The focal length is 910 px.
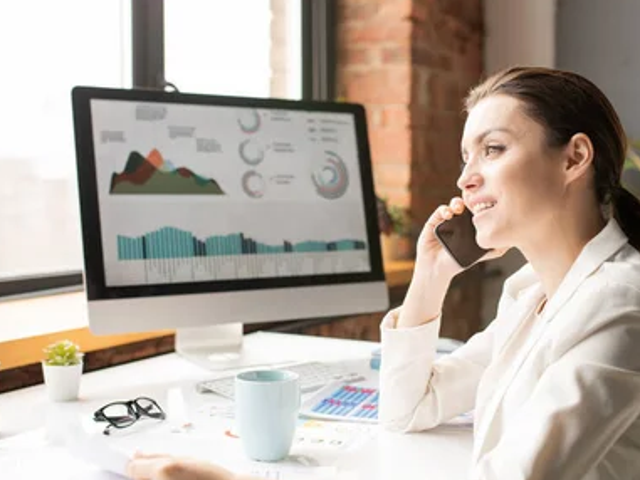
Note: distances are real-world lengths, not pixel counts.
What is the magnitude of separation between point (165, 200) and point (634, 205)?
840mm

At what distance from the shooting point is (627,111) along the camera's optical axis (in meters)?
2.96

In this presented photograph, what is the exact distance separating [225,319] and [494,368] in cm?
63

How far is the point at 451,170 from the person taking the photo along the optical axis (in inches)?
127

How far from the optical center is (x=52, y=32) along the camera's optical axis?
229 cm

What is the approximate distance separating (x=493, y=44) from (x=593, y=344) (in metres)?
2.49

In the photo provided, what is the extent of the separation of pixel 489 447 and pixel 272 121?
3.01 feet

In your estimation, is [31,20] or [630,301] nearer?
[630,301]

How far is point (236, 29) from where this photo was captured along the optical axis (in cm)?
281

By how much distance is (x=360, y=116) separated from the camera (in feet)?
6.28

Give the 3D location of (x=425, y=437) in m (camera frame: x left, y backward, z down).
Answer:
(-0.16, -1.35, 0.30)

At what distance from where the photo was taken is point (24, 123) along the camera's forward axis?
2.23 m

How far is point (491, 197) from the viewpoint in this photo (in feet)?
3.87

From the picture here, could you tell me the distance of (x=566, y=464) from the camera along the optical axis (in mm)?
902

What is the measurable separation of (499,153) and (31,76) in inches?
56.7

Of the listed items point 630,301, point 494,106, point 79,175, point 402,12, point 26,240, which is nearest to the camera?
point 630,301

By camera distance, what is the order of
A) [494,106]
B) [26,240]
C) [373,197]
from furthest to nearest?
[26,240]
[373,197]
[494,106]

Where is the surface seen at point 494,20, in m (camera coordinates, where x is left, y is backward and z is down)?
(-0.64, -3.28, -0.80)

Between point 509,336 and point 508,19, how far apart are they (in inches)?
88.1

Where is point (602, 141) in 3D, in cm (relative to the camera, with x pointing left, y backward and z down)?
(-36, -115, -13)

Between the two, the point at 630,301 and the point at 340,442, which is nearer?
the point at 630,301

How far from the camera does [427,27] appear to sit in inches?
117

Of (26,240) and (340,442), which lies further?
(26,240)
